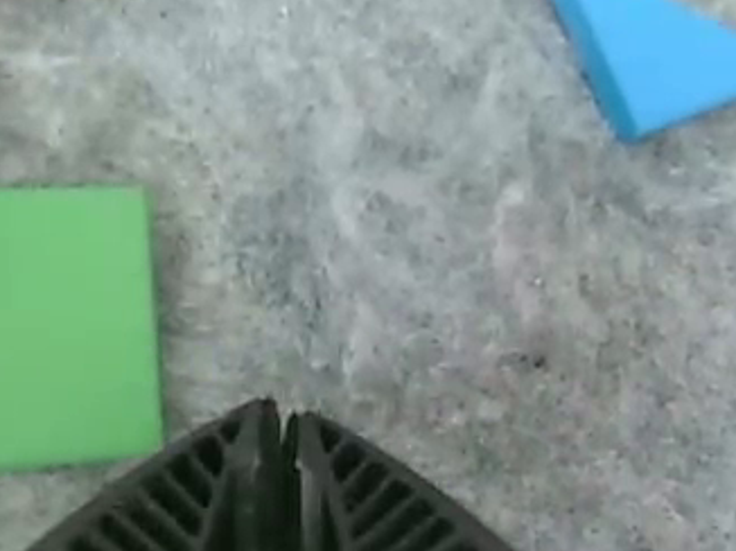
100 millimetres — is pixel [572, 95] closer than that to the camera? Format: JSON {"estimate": false}
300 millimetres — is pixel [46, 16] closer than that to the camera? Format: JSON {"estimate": true}
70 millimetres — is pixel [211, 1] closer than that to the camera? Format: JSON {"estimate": false}
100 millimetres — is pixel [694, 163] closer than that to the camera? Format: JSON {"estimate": false}
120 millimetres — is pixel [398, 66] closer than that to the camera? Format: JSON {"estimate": false}
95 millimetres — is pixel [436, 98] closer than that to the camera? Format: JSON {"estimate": false}
